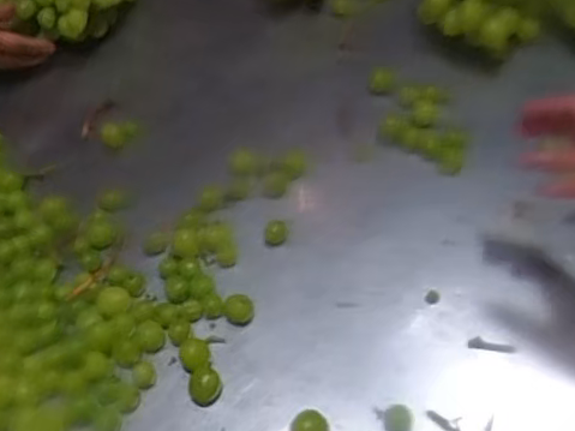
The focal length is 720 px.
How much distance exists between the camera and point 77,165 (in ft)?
2.563

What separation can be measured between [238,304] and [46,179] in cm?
27.1

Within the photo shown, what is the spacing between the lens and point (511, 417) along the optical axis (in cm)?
57.5

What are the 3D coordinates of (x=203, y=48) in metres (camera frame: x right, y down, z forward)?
(-0.098, -0.193, 0.821)

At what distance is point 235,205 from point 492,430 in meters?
0.310

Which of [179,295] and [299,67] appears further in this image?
[299,67]

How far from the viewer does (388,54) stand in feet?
2.541

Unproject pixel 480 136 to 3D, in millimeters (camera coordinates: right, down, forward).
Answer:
(185, -77, 703)

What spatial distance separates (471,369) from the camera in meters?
0.598

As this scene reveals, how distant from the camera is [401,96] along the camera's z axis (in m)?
0.738

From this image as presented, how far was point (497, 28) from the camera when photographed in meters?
0.730

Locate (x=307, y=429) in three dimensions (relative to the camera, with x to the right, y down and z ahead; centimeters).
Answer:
(1.5, 16.4, 56.6)

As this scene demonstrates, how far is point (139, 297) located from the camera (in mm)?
665

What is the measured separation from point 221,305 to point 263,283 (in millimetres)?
43

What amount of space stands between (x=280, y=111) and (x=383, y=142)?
0.127m

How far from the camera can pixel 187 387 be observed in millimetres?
619

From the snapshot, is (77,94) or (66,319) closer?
(66,319)

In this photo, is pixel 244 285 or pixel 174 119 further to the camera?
pixel 174 119

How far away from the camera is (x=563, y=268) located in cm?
63.4

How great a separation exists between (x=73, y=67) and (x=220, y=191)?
26.7cm

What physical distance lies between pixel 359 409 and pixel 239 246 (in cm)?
18.8
